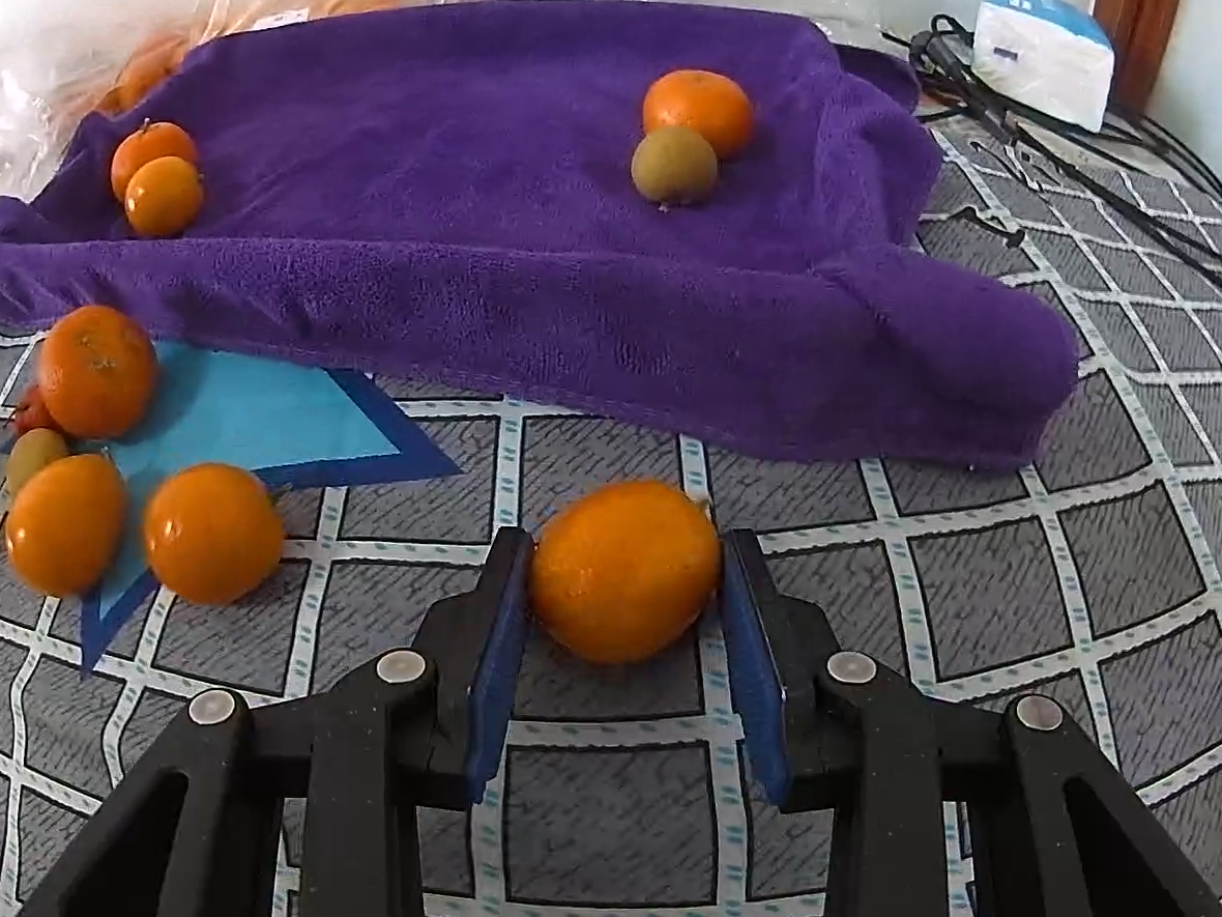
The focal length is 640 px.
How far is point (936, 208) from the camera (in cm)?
21.0
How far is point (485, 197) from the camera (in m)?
0.21
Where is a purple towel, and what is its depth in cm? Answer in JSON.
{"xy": [420, 200], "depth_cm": 20.9}
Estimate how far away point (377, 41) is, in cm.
27.9
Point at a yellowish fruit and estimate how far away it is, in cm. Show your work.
Position in the image: (674, 163)
Opposite edges: (631, 165), (718, 165)
Size in the image = 718 - 631 = 87 px
Real size: about 2.8 cm
Depth = focal length * real size / size in the image = 640 * 2.8 / 87 = 20.6 cm
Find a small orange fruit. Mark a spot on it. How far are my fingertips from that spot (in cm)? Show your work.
Where the fingertips would meet: pixel (632, 560), depth: about 12.9 cm
Small orange fruit: pixel (628, 565), depth: about 10.4 cm
Ahead = object depth - fingertip depth = 10.4 - 12.9 = -2.5 cm
Right of the fingertips: about -0.1 cm
Down from the fingertips: about -0.6 cm
Total distance = sqrt(ahead^2 + right^2 + down^2) = sqrt((-2.5)^2 + (-0.1)^2 + (-0.6)^2) = 2.6 cm
